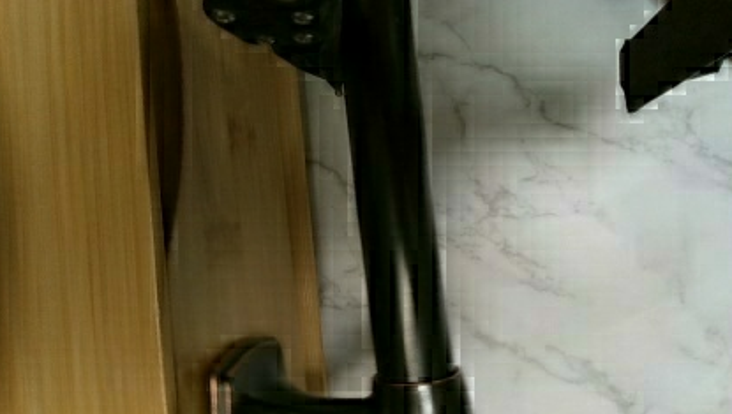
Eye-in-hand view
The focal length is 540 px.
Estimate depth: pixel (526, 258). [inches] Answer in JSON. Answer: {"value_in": 8.9}
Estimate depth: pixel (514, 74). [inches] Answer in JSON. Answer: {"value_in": 9.0}
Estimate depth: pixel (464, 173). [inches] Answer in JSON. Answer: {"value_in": 9.1}
